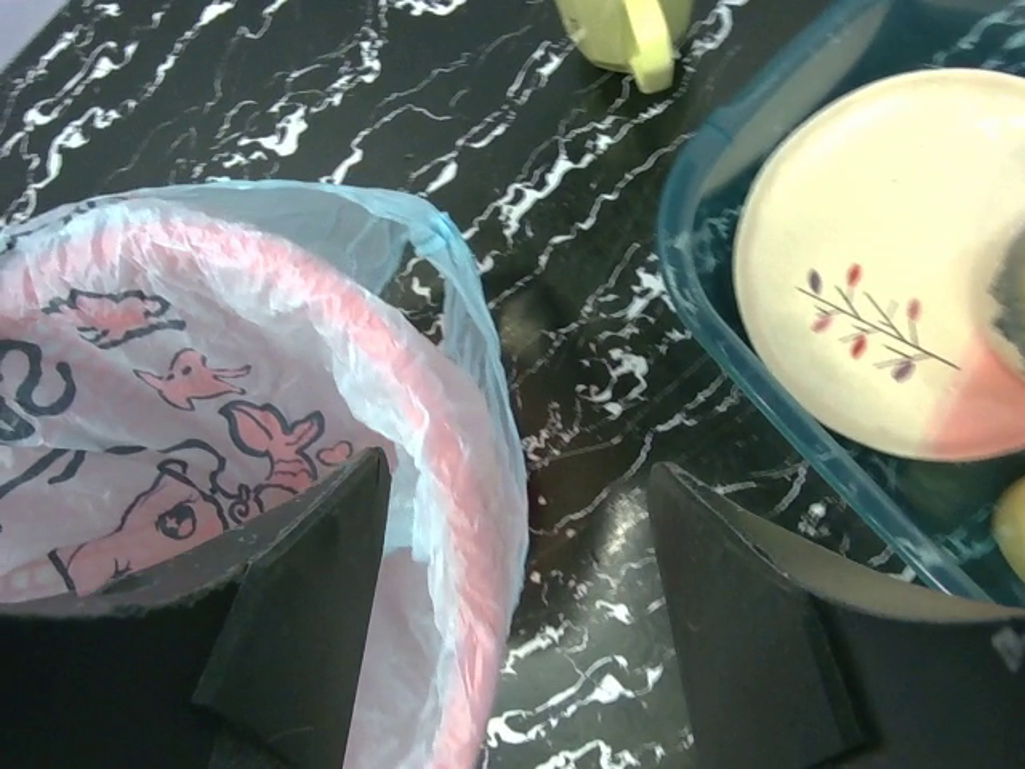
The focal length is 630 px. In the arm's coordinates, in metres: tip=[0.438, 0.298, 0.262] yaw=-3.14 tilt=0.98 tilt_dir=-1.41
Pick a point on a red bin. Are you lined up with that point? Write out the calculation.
Red bin: pixel (436, 483)
Going straight down, the gripper lands at: (607, 457)
Gap right in the image ≈ -0.029 m
Gap up in the image ≈ -0.004 m
Image right, in the arm's axes = (cos(yaw), sin(yaw)) = (cos(-3.14), sin(-3.14)) = (-1.000, -0.002)
Image up, in the arm's axes = (-sin(yaw), cos(yaw)) = (0.002, -1.000)
Move = gap right × image right + gap up × image up = -0.029 × (-1.000, -0.002) + (-0.004) × (0.002, -1.000) = (0.029, 0.004) m
Goal = tip + move = (0.438, 0.298) + (0.029, 0.004) = (0.467, 0.302) m
Distance to move = √(0.029² + 0.004²) = 0.029 m
Lined up (within 0.02 m)? 0.029 ≥ 0.02, so no
